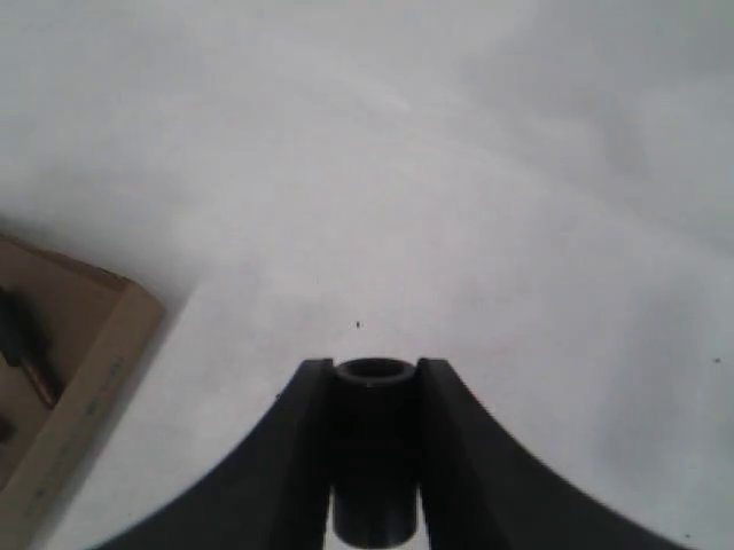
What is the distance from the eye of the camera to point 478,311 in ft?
1.072

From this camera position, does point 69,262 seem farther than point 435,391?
Yes

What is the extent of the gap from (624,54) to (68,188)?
365 mm

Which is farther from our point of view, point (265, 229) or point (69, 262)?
point (265, 229)

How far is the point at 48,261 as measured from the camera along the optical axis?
31.3cm

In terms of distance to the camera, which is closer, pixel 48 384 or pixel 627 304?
pixel 48 384

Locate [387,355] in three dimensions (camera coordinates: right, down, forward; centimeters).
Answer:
(1.1, 5.9, 31.4)

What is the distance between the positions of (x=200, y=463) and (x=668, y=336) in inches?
10.57

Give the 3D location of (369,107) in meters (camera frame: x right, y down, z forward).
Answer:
(0.001, -0.091, 0.361)

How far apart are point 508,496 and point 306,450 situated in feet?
0.098

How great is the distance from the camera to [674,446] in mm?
312

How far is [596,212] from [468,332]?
4.48 inches

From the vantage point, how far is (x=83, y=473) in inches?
11.13

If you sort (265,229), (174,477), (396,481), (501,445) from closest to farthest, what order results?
1. (501,445)
2. (396,481)
3. (174,477)
4. (265,229)

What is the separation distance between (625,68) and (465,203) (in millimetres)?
153

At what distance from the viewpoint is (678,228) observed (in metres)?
0.352

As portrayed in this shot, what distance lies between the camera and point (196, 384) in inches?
11.88

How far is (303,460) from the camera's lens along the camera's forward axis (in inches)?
3.17

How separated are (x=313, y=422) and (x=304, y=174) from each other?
26.5 centimetres

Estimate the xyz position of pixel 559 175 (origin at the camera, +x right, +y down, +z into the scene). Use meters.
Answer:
(0.120, -0.047, 0.357)

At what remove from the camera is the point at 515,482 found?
73 mm

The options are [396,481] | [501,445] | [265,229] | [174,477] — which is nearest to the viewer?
[501,445]

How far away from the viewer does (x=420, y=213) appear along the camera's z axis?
1.123ft
